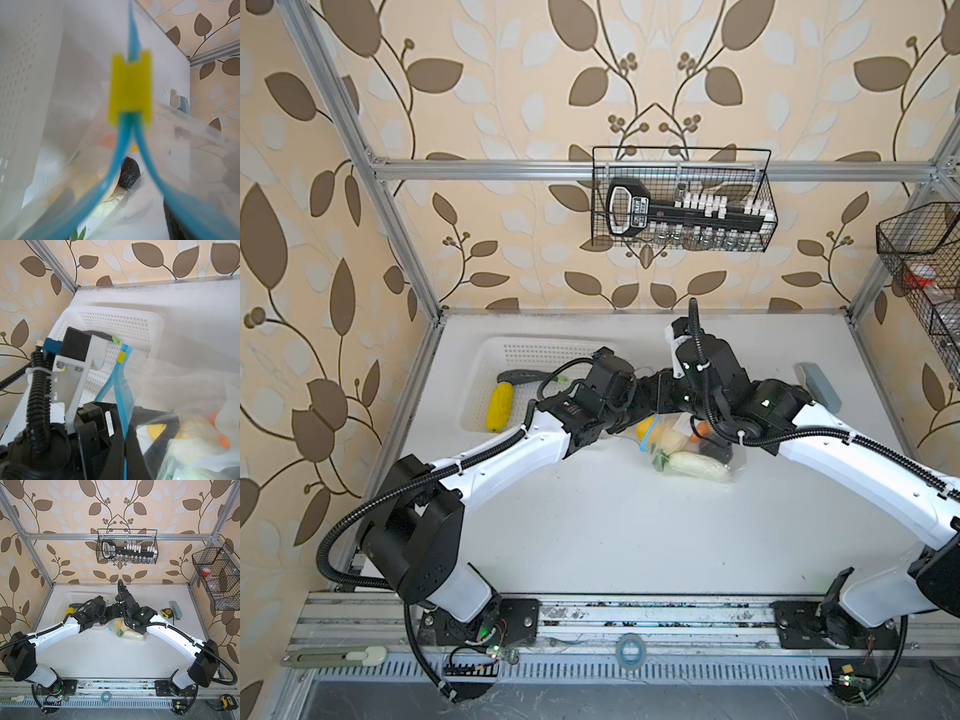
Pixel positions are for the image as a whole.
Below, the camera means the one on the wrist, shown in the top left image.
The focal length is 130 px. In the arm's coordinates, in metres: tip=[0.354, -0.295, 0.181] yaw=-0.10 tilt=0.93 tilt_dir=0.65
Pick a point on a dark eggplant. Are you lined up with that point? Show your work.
Dark eggplant: pixel (129, 175)
Where the gripper would land if lowered vertically: (44, 164)
Offset right in the image ~ 0.136 m
Offset up in the image ~ -0.031 m
Image right, in the arm's axes = (cos(yaw), sin(yaw)) = (cos(-0.10), sin(-0.10)) = (0.995, -0.100)
Image up, in the arm's axes = (-sin(yaw), cos(yaw)) = (0.100, 0.995)
Move = offset right * image right + offset up * image up = 0.136 * (0.995, -0.100) + (-0.031) * (0.100, 0.995) = (0.132, -0.044) m
Target = tip + move = (0.354, -0.295) + (0.132, -0.044) = (0.486, -0.339) m
Length of the move = sqrt(0.132**2 + (-0.044)**2) = 0.139 m
Lined up (within 0.02 m)? 0.139 >= 0.02, so no
